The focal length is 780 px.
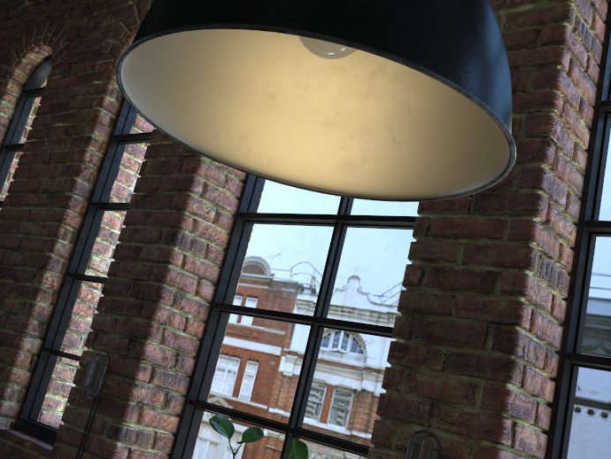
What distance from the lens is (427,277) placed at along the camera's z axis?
2019 mm

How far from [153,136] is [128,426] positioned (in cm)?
107

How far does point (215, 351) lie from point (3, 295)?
1056mm

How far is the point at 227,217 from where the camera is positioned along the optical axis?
2829mm

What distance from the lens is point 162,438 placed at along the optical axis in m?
2.62

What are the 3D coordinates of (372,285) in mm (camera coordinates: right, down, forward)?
(202, 171, 2463)

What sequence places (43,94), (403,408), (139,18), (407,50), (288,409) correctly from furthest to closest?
(43,94)
(139,18)
(288,409)
(403,408)
(407,50)

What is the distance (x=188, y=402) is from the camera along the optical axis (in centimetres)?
269

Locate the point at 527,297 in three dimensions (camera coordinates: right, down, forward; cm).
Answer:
(50, 15, 188)

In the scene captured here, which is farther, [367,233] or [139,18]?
[139,18]

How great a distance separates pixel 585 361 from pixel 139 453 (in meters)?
1.39

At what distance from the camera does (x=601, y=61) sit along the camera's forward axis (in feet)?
7.29

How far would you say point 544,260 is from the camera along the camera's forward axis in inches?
76.5

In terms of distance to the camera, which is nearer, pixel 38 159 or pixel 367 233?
pixel 367 233

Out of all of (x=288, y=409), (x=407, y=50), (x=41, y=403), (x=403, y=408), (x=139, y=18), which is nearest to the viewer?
(x=407, y=50)

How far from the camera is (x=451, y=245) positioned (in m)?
2.01

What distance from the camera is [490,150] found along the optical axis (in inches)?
43.1

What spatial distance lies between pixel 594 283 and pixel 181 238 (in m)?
1.29

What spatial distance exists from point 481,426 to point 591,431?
0.32 meters

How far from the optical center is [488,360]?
6.09 ft

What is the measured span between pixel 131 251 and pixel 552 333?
4.73ft

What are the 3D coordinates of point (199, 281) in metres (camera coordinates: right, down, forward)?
(-0.37, 0.18, 2.74)

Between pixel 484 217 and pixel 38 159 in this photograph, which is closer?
pixel 484 217
